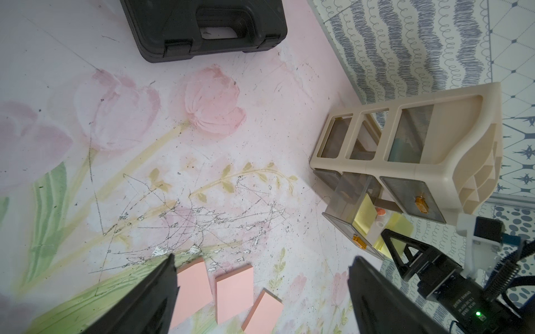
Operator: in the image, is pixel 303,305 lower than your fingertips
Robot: yes
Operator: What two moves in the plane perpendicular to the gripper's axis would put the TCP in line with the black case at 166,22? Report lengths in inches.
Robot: left 4.5 inches / up 5.0 inches
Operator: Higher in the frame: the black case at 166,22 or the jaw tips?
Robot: the black case at 166,22
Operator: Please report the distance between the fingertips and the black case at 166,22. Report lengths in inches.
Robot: 10.3 inches
